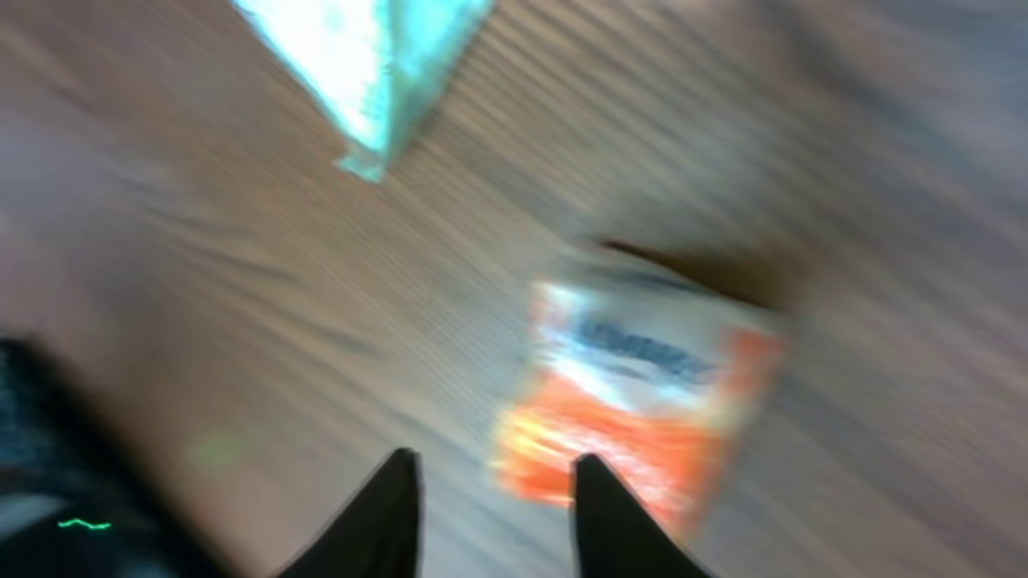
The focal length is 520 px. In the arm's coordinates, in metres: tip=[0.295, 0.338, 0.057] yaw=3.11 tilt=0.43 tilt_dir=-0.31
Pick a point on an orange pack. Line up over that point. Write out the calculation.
Orange pack: at (654, 352)
Where the gripper would land: (570, 388)
Error right in the image ≈ 0.019 m
Error up in the image ≈ 0.013 m
Image right, in the arm's axes = (cos(yaw), sin(yaw)) = (cos(3.11), sin(3.11)) = (-1.000, 0.032)
Image up, in the arm's axes = (-sin(yaw), cos(yaw)) = (-0.032, -1.000)
Move = error right × image right + error up × image up = 0.019 × (-1.000, 0.032) + 0.013 × (-0.032, -1.000) = (-0.019, -0.012) m
Target = tip + move = (0.295, 0.338) + (-0.019, -0.012) = (0.276, 0.326) m
Length of the move = √((-0.019)² + (-0.012)²) = 0.022 m
Already lined up (within 0.02 m)? 0.022 ≥ 0.02, so no
